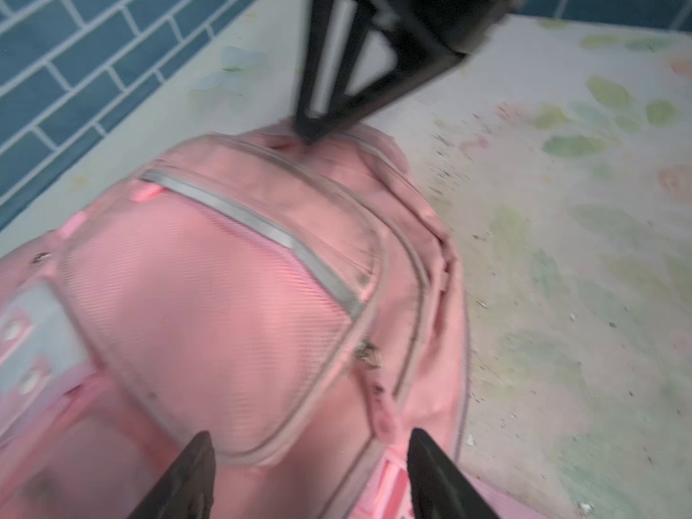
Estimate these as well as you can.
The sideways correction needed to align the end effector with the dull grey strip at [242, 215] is 37 mm left.
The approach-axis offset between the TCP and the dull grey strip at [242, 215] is 123 mm.
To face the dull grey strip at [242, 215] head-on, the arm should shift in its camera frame up.
